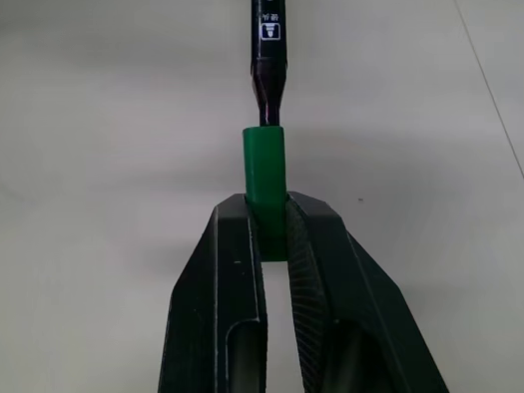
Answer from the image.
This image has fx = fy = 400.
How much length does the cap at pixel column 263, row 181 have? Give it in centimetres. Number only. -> 3.3
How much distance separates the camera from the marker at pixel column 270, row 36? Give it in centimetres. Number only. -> 11.2
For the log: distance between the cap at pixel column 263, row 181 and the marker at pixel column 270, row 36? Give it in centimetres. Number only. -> 4.5
